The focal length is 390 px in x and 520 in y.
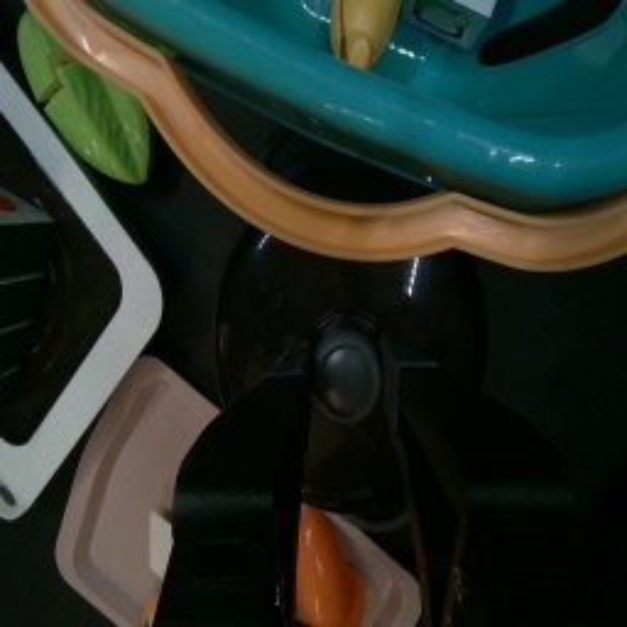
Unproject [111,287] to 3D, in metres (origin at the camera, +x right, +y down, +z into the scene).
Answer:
(-0.104, -0.009, 0.194)

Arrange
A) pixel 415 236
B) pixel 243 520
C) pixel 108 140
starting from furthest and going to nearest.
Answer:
1. pixel 108 140
2. pixel 415 236
3. pixel 243 520

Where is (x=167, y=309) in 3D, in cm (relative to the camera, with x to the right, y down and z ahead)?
(-8.6, -0.1, 22.4)

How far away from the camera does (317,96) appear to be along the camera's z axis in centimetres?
7.9

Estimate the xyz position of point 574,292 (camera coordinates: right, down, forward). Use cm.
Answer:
(13.6, -0.7, 20.0)

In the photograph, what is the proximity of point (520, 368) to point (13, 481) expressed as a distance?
29.5 centimetres

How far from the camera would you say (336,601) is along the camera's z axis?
0.701 ft

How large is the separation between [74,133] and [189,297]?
0.270 ft

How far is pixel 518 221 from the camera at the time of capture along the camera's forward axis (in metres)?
0.087

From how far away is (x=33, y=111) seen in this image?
183mm

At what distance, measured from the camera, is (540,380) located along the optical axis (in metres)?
0.207

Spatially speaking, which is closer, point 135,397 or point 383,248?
point 383,248

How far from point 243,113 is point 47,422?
0.168m

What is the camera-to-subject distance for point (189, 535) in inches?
2.78

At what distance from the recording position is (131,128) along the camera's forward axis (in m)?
0.183

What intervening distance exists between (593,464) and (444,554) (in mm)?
164

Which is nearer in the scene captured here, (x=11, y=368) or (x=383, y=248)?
(x=383, y=248)

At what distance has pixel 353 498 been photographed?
15.7 centimetres

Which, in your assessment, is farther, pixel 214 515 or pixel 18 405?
pixel 18 405

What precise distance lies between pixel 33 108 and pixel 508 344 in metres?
0.256

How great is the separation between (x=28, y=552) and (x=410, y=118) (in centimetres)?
32.9

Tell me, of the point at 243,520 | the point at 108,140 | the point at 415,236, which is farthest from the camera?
the point at 108,140

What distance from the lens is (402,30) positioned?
0.599 ft
